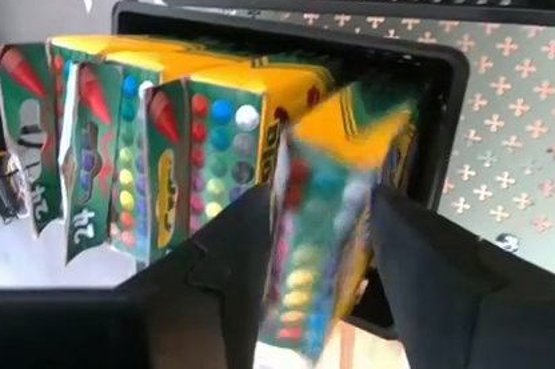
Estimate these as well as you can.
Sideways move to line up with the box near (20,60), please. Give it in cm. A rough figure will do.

left by 10

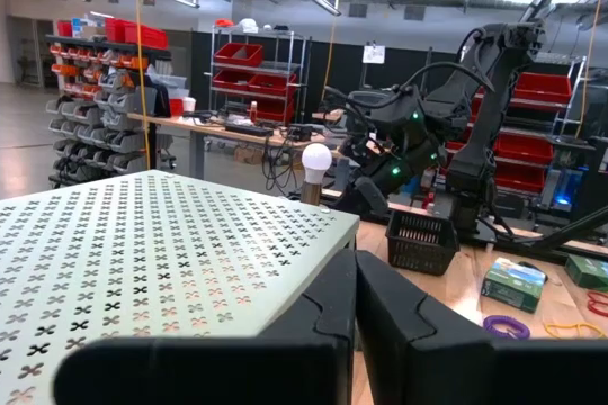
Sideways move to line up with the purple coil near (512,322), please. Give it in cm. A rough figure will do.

right by 23

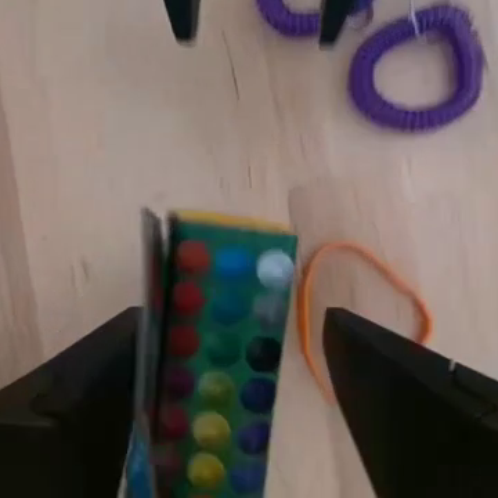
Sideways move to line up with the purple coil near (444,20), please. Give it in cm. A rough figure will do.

right by 9

